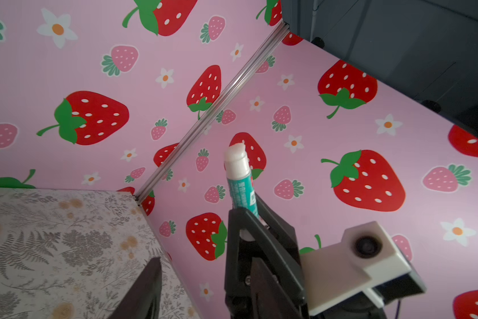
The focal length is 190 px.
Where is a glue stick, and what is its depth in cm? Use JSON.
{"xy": [240, 197], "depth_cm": 16.6}
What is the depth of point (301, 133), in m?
0.666
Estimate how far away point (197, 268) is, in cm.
74.0
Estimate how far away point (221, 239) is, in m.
0.719
